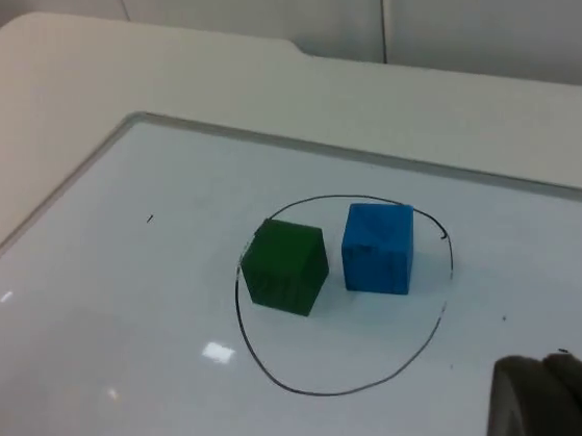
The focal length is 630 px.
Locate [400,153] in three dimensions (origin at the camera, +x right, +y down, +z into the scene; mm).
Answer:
(108, -64, 628)

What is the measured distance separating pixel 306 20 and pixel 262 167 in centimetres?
26.0

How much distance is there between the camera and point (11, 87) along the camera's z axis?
847 mm

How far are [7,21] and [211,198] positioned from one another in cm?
67.7

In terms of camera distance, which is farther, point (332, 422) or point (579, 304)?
point (579, 304)

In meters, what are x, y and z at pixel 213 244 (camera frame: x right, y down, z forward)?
(-0.069, 0.023, 0.570)

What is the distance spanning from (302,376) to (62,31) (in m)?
0.715

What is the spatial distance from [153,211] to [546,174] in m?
0.367

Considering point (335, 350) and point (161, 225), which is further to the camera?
point (161, 225)

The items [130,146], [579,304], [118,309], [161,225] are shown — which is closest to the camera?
[579,304]

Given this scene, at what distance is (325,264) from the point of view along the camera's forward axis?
0.509 metres

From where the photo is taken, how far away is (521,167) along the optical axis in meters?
0.587

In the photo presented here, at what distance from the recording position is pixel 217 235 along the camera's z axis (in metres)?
0.577

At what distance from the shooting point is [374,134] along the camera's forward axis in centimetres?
65.6

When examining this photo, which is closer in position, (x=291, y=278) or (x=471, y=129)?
(x=291, y=278)

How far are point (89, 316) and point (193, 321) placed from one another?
9.2cm

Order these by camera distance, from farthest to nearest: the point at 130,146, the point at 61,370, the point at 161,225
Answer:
the point at 130,146 > the point at 161,225 > the point at 61,370

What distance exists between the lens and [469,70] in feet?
2.451

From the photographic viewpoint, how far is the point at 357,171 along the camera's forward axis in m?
0.611

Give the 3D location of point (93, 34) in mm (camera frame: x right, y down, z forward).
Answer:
(-283, -263, 924)

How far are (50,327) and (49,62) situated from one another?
484 mm

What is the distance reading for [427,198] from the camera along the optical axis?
56.9cm

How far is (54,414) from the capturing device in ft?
1.533
